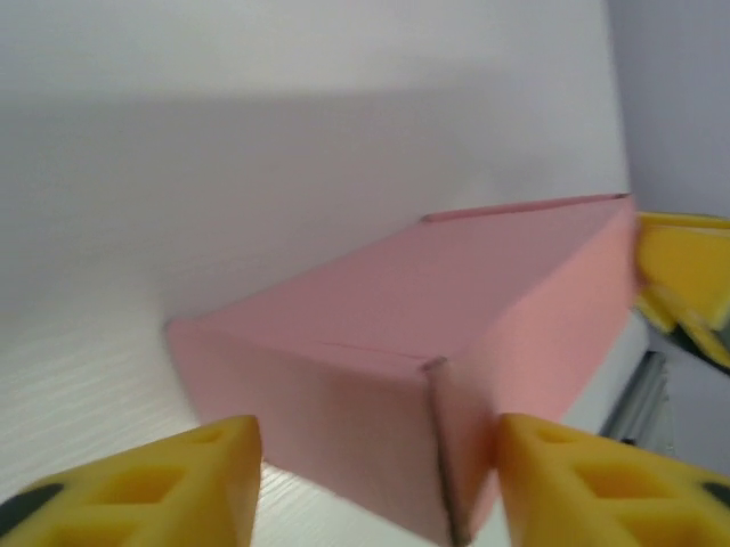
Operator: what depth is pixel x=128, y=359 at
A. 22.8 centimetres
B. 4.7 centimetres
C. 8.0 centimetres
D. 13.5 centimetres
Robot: D
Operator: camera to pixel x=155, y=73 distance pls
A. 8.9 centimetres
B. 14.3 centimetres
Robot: B
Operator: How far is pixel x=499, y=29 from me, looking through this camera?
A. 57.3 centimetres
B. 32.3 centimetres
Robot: B
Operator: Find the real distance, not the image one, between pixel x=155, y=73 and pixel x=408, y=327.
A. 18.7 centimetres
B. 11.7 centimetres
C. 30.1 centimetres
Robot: B
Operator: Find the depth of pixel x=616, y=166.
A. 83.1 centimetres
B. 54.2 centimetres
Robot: B
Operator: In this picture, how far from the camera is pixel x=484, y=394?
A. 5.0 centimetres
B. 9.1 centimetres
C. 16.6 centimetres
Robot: B
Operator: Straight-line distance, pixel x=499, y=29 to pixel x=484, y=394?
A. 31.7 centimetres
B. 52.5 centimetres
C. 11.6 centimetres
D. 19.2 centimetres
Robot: A
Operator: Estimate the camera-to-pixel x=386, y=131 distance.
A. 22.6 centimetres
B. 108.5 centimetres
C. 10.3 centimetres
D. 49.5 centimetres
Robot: A
